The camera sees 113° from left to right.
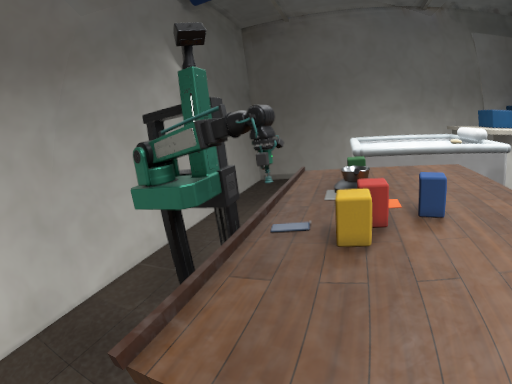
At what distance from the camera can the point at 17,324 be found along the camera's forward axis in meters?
1.11

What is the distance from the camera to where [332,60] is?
4.75 metres

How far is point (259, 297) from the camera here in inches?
18.50

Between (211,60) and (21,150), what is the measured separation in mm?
3387

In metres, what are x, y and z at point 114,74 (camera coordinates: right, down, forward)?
(-1.397, -1.160, 2.121)

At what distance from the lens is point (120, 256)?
86.55 inches

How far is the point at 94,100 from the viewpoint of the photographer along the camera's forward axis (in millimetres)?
1929

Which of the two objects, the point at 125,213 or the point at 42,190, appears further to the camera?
the point at 125,213

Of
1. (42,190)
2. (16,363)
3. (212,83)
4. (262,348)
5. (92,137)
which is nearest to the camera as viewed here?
(262,348)

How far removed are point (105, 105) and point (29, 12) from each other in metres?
1.18

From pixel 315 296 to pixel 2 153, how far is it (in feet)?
6.63

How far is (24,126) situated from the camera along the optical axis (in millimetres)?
1310

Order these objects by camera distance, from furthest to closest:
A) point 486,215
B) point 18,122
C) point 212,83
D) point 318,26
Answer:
point 318,26 → point 212,83 → point 18,122 → point 486,215

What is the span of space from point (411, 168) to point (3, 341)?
9.818 feet

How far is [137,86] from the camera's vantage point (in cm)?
243.8

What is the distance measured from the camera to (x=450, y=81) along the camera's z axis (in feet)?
13.04

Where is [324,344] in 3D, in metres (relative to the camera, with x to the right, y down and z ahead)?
(0.100, 0.224, 0.327)

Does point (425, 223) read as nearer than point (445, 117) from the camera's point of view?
Yes

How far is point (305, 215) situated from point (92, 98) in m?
2.13

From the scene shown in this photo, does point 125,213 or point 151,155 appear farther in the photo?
point 125,213

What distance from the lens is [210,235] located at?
297.8 centimetres

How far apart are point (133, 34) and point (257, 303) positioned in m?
3.00

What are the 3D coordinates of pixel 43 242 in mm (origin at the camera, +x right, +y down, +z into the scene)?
(-1585, 377, 1458)
